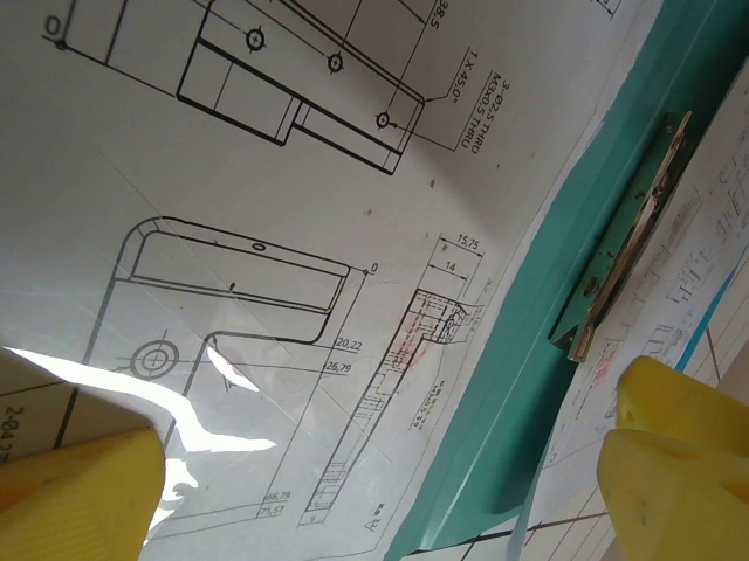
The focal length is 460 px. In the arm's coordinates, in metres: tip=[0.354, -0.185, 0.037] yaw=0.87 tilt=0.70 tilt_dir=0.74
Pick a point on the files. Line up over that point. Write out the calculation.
Files: pixel (294, 175)
Spot straight below the gripper: (309, 382)
Offset right in the picture ~ 0.001 m
Offset up in the picture ~ 0.050 m
Picture right, in the arm's axes = (cos(yaw), sin(yaw)) = (cos(0.87), sin(0.87)) = (0.645, 0.764)
Picture up, in the arm's axes = (-sin(yaw), cos(yaw)) = (-0.764, 0.645)
Move = offset right * picture right + offset up * picture up = 0.001 * (0.645, 0.764) + 0.050 * (-0.764, 0.645) = (-0.038, 0.033) m
Target = tip + move = (0.354, -0.185) + (-0.038, 0.033) = (0.316, -0.152) m
Length of the move = sqrt((-0.038)**2 + 0.033**2) = 0.050 m
Lined up to begin with (within 0.02 m)? 0.050 >= 0.02, so no
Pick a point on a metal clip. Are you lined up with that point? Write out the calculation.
Metal clip: pixel (620, 246)
Spot straight below the gripper: (309, 382)
Offset right in the picture ~ 0.126 m
Offset up in the picture ~ 0.001 m
Picture right, in the arm's axes = (cos(yaw), sin(yaw)) = (cos(0.87), sin(0.87)) = (0.645, 0.764)
Picture up, in the arm's axes = (-sin(yaw), cos(yaw)) = (-0.764, 0.645)
Move = offset right * picture right + offset up * picture up = 0.126 * (0.645, 0.764) + 0.001 * (-0.764, 0.645) = (0.081, 0.097) m
Target = tip + move = (0.354, -0.185) + (0.081, 0.097) = (0.435, -0.088) m
Length of the move = sqrt(0.081**2 + 0.097**2) = 0.126 m
Lined up (within 0.02 m)? 0.126 >= 0.02, so no
